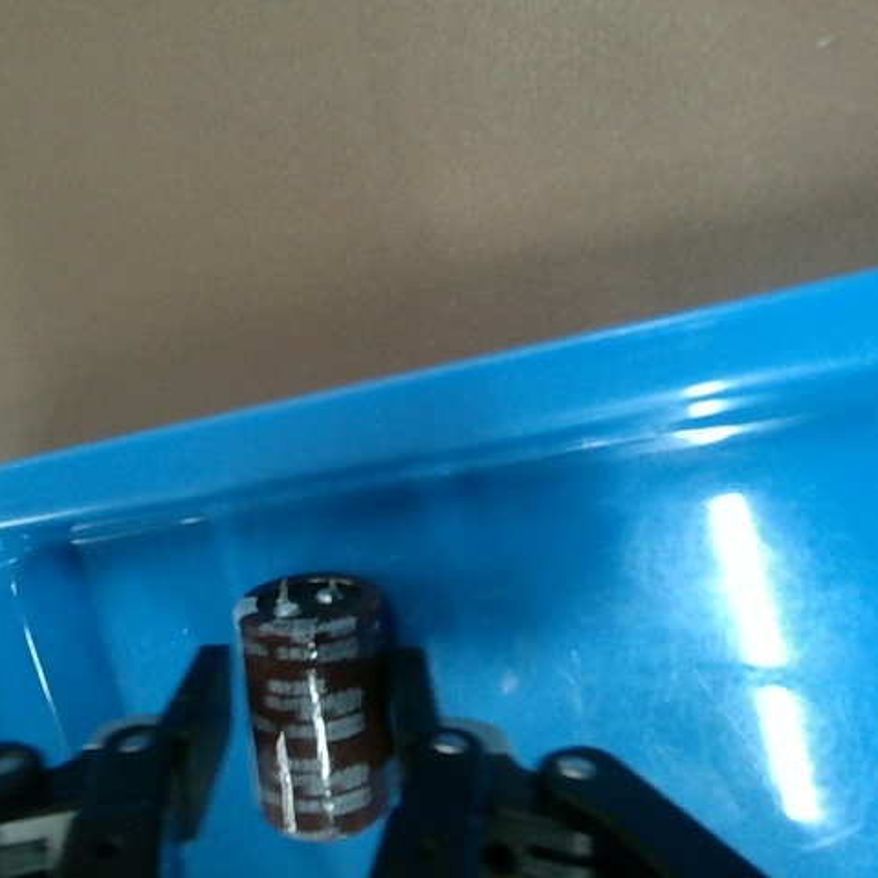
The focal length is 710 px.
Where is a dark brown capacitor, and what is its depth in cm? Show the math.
Location: (318, 712)
Edges: (311, 576), (318, 840)
Size in the image = sqrt((318 - 311)**2 + (840 - 576)**2) = 264 px
Physical size ~ 5.1 cm
Depth = focal length * physical size / size in the image = 710 * 5.1 / 264 = 13.7 cm
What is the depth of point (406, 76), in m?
0.136
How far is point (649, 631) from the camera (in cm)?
14.3
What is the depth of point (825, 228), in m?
0.124
